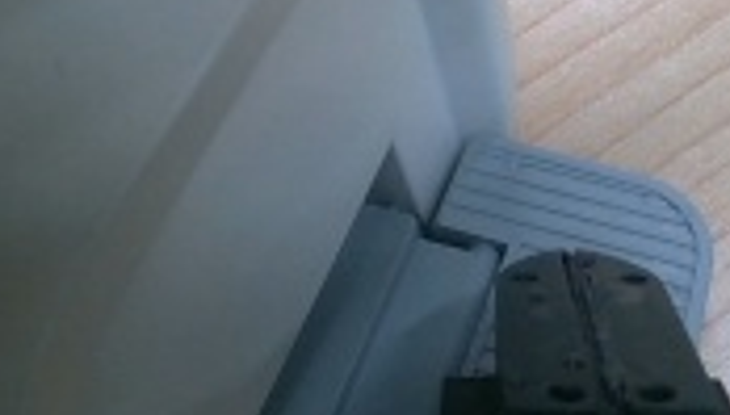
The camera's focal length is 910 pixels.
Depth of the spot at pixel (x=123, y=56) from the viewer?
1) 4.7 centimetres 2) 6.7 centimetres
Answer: 2) 6.7 centimetres
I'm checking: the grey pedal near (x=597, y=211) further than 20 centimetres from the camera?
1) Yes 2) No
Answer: 2) No
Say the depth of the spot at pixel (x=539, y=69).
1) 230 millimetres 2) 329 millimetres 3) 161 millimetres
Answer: 3) 161 millimetres
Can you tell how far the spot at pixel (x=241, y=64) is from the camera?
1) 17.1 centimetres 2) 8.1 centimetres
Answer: 2) 8.1 centimetres
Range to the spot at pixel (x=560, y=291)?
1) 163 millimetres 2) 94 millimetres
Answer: 2) 94 millimetres
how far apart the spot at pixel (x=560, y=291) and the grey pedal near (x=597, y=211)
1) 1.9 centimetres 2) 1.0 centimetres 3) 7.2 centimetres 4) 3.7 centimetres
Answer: 4) 3.7 centimetres
